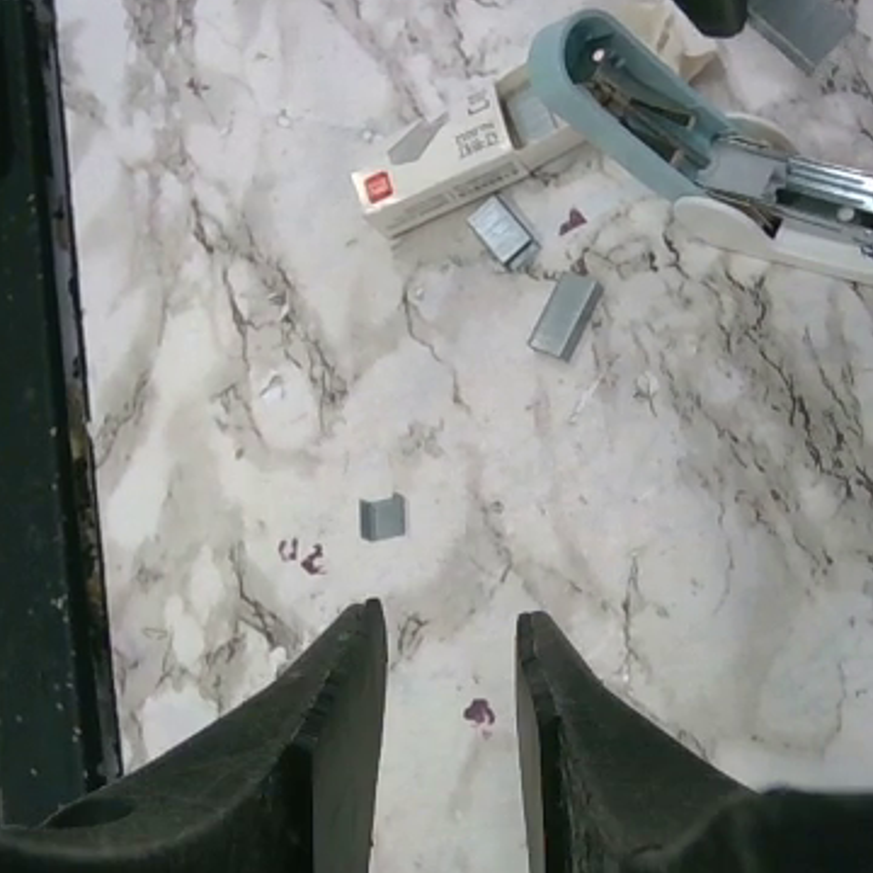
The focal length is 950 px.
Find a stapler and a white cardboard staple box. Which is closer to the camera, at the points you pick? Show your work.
Stapler: at (769, 202), depth ≈ 25.0 cm
White cardboard staple box: at (500, 134), depth ≈ 29.5 cm
Comparison: 25.0 < 29.5
Closer to the camera: stapler
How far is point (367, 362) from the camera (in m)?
0.32
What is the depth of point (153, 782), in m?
0.08
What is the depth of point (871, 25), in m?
0.27
